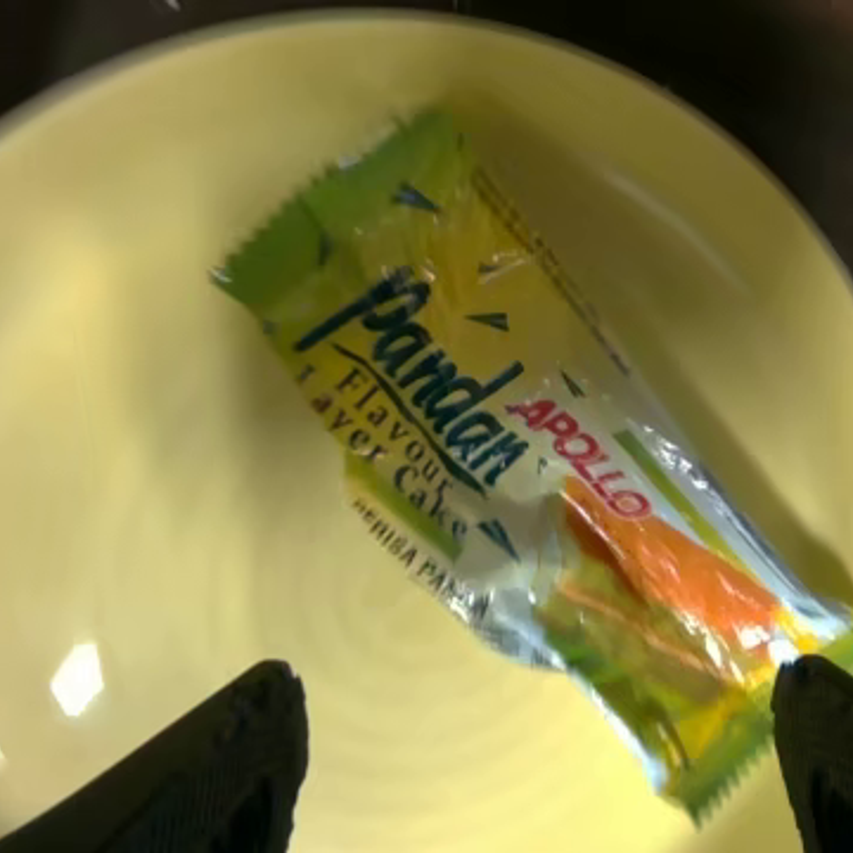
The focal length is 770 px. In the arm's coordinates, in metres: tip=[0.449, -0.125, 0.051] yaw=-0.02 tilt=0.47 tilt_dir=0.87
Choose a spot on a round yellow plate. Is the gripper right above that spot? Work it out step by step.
Round yellow plate: at (53, 475)
Spot straight below the gripper: (461, 605)
Error right in the picture ≈ -0.064 m
Error up in the picture ≈ 0.023 m
Picture right, in the arm's axes = (cos(yaw), sin(yaw)) = (cos(-0.02), sin(-0.02)) = (1.000, -0.020)
Picture up, in the arm's axes = (-sin(yaw), cos(yaw)) = (0.020, 1.000)
Move = error right × picture right + error up × picture up = -0.064 × (1.000, -0.020) + 0.023 × (0.020, 1.000) = (-0.064, 0.024) m
Target = tip + move = (0.449, -0.125) + (-0.064, 0.024) = (0.385, -0.101) m
Distance to move = √((-0.064)² + 0.024²) = 0.068 m
Lined up (within 0.02 m)? 0.068 ≥ 0.02, so no
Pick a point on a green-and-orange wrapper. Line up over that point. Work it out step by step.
Green-and-orange wrapper: at (529, 512)
Spot straight below the gripper: (461, 605)
Error right in the picture ≈ 0.013 m
Error up in the picture ≈ 0.015 m
Picture right, in the arm's axes = (cos(yaw), sin(yaw)) = (cos(-0.02), sin(-0.02)) = (1.000, -0.020)
Picture up, in the arm's axes = (-sin(yaw), cos(yaw)) = (0.020, 1.000)
Move = error right × picture right + error up × picture up = 0.013 × (1.000, -0.020) + 0.015 × (0.020, 1.000) = (0.013, 0.015) m
Target = tip + move = (0.449, -0.125) + (0.013, 0.015) = (0.462, -0.110) m
Distance to move = √(0.013² + 0.015²) = 0.01985 m
Lined up to begin with (within 0.02 m)? 0.01985 < 0.02, so yes
